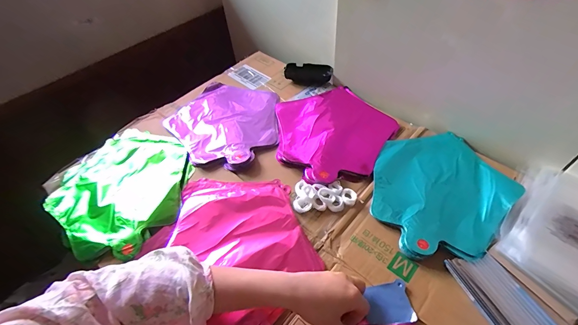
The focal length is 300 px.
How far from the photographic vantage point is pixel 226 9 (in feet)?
3.75

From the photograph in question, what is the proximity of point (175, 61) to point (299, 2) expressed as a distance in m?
0.75

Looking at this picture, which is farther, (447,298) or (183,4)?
(183,4)

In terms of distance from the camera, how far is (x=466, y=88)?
57.4 centimetres

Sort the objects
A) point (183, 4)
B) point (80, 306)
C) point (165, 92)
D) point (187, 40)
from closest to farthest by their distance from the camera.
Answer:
point (80, 306) < point (187, 40) < point (165, 92) < point (183, 4)

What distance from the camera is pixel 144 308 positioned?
0.977ft

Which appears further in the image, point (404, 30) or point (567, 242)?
point (404, 30)

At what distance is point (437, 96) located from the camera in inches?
23.83

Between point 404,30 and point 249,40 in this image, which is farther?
point 249,40

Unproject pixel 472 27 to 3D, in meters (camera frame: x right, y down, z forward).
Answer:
(0.327, -0.240, 0.528)

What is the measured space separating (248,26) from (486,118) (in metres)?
1.03

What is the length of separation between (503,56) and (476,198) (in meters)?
0.26

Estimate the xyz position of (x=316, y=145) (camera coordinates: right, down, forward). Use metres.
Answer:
(0.051, -0.033, 0.560)

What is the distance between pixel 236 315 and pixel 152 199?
29.0 cm

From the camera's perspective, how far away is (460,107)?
0.59 meters

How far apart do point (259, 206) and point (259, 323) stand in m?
0.17

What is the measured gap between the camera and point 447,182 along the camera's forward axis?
502mm

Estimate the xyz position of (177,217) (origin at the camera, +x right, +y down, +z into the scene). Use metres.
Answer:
(-0.184, 0.091, 0.491)

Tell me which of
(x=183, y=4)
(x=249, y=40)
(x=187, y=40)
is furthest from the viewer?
(x=249, y=40)

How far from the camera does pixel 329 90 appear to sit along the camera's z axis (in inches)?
27.57

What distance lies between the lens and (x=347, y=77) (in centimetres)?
67.7

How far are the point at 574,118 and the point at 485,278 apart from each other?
12.48 inches

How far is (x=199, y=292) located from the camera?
1.004ft
